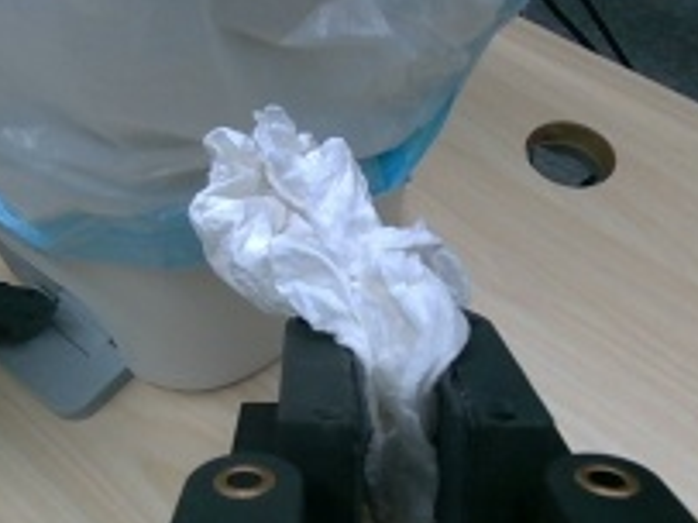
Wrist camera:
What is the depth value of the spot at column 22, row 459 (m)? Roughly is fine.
0.31 meters
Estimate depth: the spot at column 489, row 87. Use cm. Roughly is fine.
46 centimeters
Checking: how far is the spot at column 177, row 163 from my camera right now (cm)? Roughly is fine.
19 centimeters
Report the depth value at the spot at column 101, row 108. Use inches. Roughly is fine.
7 inches
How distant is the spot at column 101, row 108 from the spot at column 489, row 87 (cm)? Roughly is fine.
33 centimeters
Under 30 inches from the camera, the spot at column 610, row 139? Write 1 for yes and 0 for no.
1
